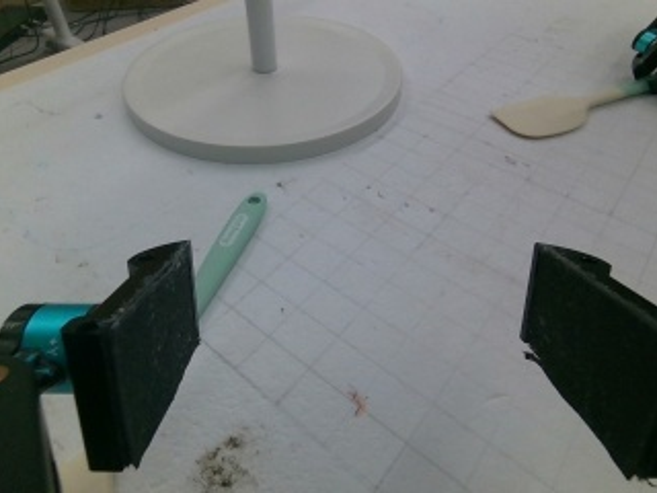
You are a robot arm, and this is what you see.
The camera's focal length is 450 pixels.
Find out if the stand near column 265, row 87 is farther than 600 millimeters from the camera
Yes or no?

No

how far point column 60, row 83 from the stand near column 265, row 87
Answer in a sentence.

In the real scene, point column 60, row 83 and the stand near column 265, row 87 are separated by 168 millimeters, point to point.

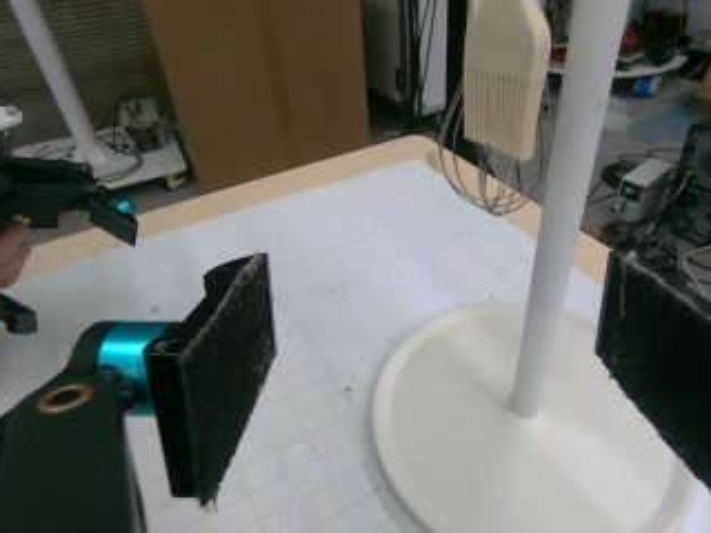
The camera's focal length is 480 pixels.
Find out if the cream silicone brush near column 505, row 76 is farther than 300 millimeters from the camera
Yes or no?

No

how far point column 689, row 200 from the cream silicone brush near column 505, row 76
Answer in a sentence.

In the real scene, point column 689, row 200 and the cream silicone brush near column 505, row 76 are separated by 1589 millimeters, point to point.

